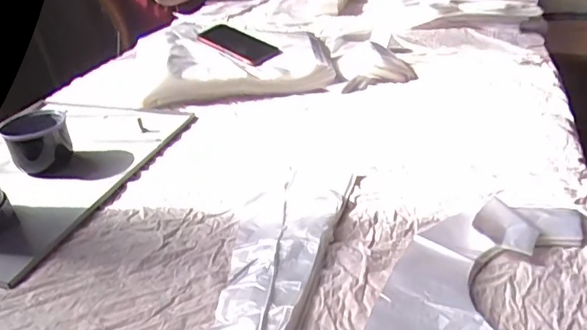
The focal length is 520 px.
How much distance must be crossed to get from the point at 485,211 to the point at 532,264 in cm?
7.2

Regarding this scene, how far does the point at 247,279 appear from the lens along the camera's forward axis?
529mm

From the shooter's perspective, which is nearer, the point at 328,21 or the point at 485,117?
the point at 485,117

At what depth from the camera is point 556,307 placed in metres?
0.476

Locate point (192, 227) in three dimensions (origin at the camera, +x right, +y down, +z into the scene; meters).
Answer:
(-0.122, 0.076, 0.629)

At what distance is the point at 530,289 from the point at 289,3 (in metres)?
1.249

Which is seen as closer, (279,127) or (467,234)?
(467,234)

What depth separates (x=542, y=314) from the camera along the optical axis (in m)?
0.470

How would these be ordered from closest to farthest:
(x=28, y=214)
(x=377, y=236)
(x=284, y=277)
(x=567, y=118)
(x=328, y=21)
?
(x=284, y=277), (x=377, y=236), (x=28, y=214), (x=567, y=118), (x=328, y=21)

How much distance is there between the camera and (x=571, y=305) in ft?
1.570

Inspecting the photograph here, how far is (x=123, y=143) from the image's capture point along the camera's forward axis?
864mm

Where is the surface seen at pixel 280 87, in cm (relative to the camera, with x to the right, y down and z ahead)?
(-2.4, -14.2, 94.9)

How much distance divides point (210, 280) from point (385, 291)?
0.592ft

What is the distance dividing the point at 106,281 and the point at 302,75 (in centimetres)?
55.0

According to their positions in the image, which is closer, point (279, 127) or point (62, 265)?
point (62, 265)

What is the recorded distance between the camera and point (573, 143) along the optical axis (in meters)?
0.740

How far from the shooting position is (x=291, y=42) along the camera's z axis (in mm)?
1056

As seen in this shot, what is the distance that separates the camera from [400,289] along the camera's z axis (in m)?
0.493

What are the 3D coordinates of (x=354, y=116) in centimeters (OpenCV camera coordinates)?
(11.8, -9.4, 100.7)

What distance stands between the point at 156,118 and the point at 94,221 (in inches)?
11.57

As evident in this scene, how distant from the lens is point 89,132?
36.06 inches

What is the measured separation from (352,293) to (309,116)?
499 millimetres

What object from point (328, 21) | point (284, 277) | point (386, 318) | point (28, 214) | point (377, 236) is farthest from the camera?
point (328, 21)
